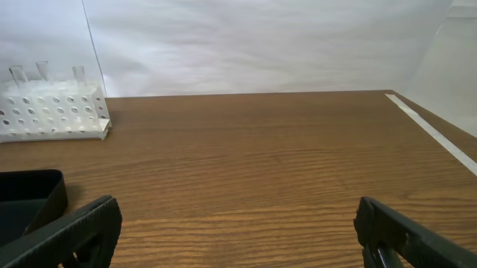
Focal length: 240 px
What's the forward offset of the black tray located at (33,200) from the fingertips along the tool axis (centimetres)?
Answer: 12.9
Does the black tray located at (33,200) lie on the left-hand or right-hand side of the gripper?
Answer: left
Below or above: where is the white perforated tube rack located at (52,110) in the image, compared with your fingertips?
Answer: above
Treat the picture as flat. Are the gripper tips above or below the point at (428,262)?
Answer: above
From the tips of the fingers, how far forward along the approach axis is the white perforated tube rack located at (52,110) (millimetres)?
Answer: 277
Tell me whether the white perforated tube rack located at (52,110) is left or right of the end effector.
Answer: left
